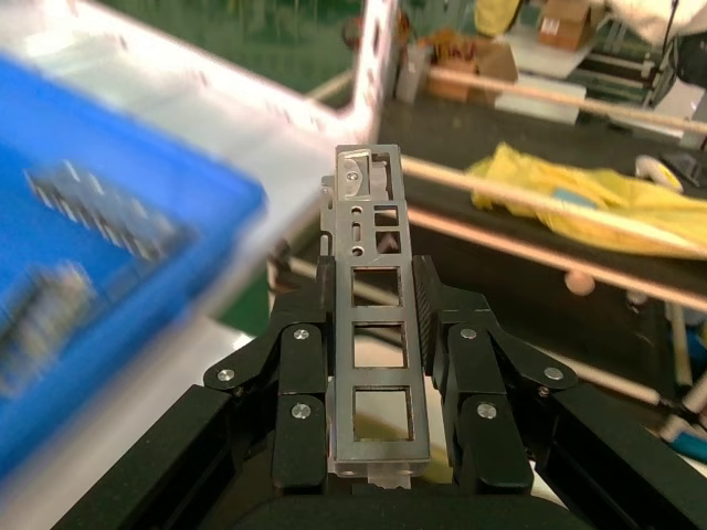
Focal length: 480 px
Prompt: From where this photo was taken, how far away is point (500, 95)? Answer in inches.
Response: 59.4 in

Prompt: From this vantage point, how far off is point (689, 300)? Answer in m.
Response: 0.963 m

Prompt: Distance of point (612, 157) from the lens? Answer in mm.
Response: 1267 mm

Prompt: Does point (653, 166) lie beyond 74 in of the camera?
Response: No

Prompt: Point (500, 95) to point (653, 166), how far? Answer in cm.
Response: 49.8 cm

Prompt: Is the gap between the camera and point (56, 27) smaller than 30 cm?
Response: No

